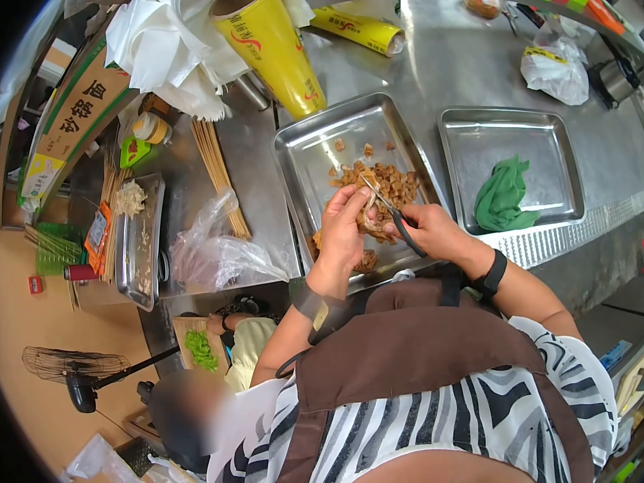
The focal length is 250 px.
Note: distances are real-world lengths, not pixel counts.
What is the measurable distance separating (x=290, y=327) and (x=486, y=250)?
0.293 meters

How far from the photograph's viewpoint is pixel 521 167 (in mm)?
402

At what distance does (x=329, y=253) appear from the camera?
32.8 cm

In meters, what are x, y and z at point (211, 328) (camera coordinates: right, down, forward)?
(-0.476, 0.366, 0.931)

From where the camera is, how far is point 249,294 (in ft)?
4.477

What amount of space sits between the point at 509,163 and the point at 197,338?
1414 mm

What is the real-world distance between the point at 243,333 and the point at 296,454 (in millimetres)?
523

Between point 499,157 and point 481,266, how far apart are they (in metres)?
0.331

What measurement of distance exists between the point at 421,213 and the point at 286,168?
325 millimetres

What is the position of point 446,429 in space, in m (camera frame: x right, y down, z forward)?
(0.085, 0.139, 0.124)

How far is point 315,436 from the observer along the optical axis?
0.495ft

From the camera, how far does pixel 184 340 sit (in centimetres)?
106.9

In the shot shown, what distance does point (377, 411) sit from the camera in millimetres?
154

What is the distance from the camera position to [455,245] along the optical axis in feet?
0.972

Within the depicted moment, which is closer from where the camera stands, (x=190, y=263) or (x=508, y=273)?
(x=508, y=273)

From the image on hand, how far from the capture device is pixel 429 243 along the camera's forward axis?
0.310 meters

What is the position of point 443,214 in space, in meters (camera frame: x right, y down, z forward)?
(0.171, -0.038, 0.319)

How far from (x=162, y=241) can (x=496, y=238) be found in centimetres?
158.2

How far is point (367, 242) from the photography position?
1.666ft
